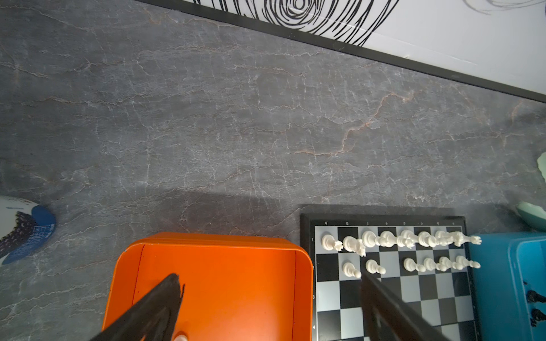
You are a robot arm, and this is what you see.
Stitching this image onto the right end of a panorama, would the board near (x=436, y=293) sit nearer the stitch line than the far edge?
no
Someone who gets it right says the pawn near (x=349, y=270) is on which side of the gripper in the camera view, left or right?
right
